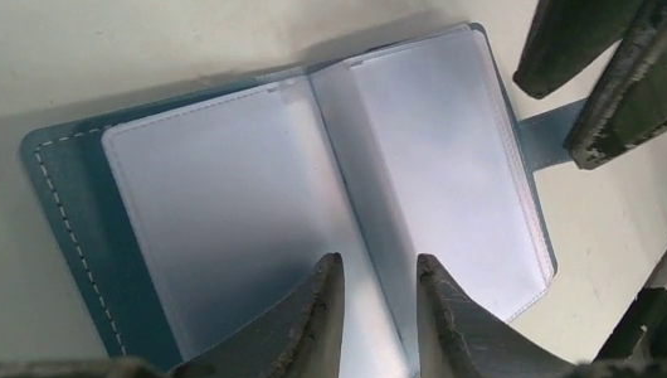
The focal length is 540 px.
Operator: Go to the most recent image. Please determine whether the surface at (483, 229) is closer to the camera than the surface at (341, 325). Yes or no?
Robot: no
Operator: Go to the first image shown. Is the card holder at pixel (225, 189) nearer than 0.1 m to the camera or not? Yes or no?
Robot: no
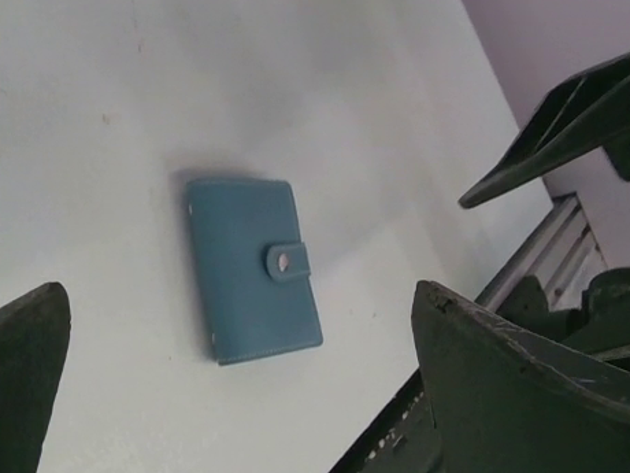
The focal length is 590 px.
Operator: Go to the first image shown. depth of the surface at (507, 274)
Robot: 0.177 m
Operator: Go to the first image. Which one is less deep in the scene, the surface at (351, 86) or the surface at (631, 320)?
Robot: the surface at (351, 86)
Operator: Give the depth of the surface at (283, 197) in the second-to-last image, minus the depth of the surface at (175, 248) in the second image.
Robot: -0.175 m
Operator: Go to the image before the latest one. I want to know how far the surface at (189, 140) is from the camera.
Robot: 0.137 m
